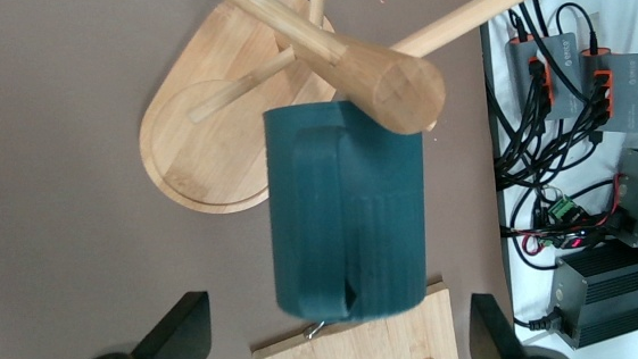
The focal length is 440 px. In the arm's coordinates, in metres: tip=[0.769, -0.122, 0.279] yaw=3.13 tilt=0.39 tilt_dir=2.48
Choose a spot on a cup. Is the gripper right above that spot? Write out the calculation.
Cup: pixel (348, 215)
Where the gripper would land: (328, 291)
Error right in the picture ≈ 0.013 m
Error up in the picture ≈ 0.028 m
Picture right, in the arm's axes = (cos(yaw), sin(yaw)) = (cos(3.13), sin(3.13)) = (-1.000, 0.012)
Picture up, in the arm's axes = (-sin(yaw), cos(yaw)) = (-0.012, -1.000)
Move = error right × picture right + error up × picture up = 0.013 × (-1.000, 0.012) + 0.028 × (-0.012, -1.000) = (-0.013, -0.028) m
Target = tip + move = (0.769, -0.122) + (-0.013, -0.028) = (0.756, -0.150) m
Distance to move = √((-0.013)² + (-0.028)²) = 0.031 m
Lined up (within 0.02 m)? 0.031 ≥ 0.02, so no
